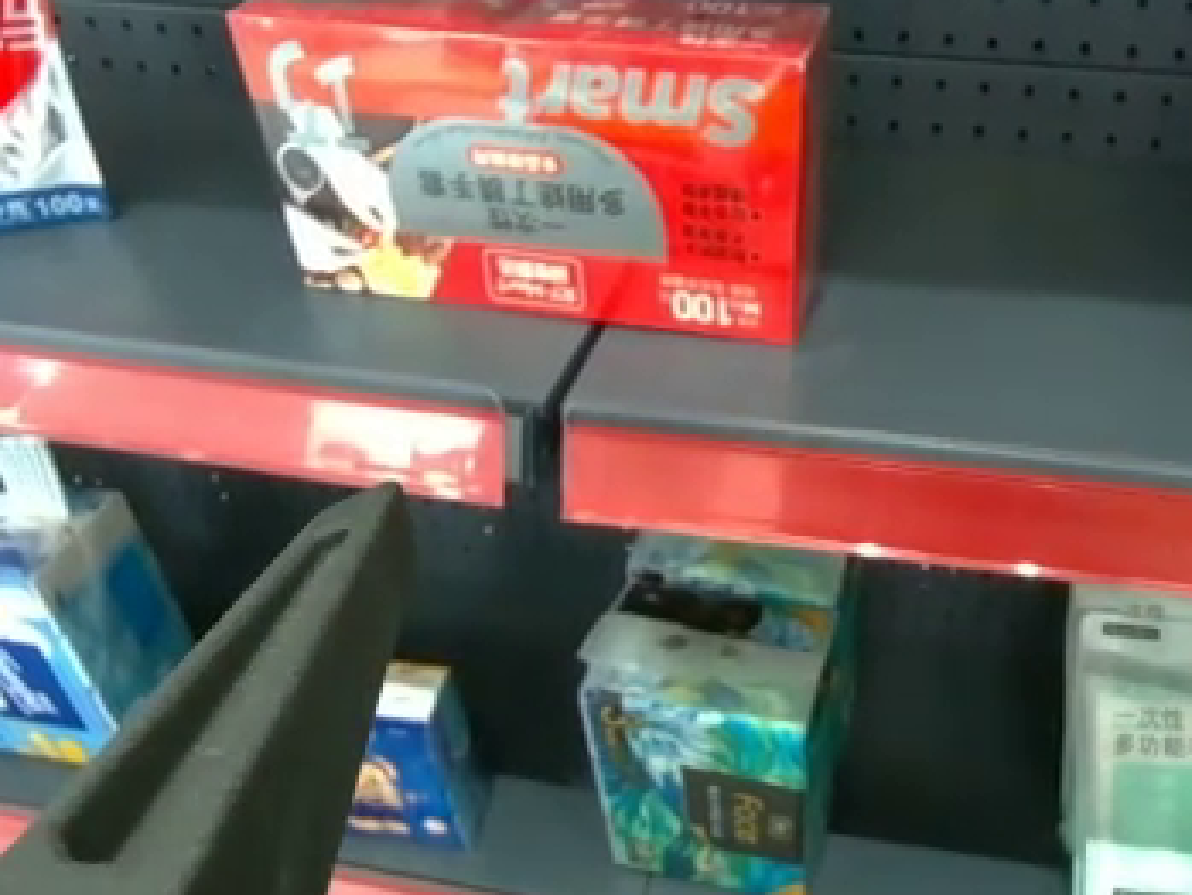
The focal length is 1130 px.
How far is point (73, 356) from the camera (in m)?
0.471
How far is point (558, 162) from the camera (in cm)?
45.0
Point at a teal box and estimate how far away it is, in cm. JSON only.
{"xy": [32, 609], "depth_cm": 65.6}
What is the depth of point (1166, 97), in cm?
59.3
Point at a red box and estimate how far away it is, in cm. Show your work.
Location: (541, 141)
Edge pixels: (265, 132), (814, 175)
Span in the image = sqrt((814 - 265)^2 + (175 - 132)^2) = 551 px
Actual span ≈ 22.9 cm
Distance = focal length * actual span / span in the image = 1130 * 22.9 / 551 = 47.0 cm
